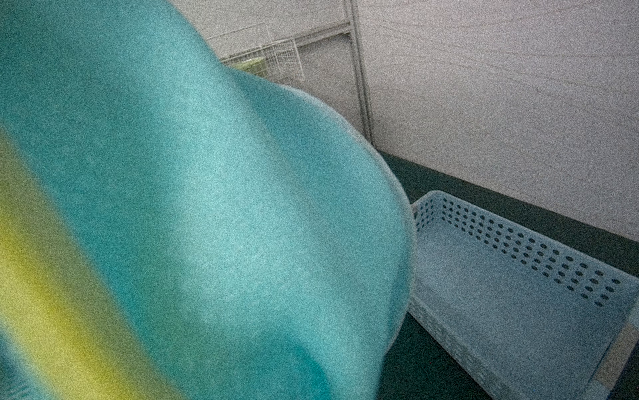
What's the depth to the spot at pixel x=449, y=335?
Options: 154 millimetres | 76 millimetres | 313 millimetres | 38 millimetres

313 millimetres

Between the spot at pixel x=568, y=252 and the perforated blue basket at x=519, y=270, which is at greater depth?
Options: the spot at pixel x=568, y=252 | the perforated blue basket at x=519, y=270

the perforated blue basket at x=519, y=270

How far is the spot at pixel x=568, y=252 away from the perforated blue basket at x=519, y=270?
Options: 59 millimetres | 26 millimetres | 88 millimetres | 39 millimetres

88 millimetres

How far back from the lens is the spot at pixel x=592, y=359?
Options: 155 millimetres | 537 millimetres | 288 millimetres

288 millimetres

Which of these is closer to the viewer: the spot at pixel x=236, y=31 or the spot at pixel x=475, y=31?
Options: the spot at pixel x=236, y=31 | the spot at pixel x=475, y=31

the spot at pixel x=475, y=31

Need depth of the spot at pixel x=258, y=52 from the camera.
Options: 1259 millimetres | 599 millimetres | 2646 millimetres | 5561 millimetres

599 millimetres

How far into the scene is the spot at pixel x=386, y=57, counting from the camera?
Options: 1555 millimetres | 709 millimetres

709 millimetres

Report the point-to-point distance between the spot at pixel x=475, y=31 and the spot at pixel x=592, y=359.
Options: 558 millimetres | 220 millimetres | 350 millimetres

558 millimetres

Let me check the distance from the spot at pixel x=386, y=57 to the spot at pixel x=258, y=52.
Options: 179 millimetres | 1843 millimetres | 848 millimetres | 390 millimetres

390 millimetres

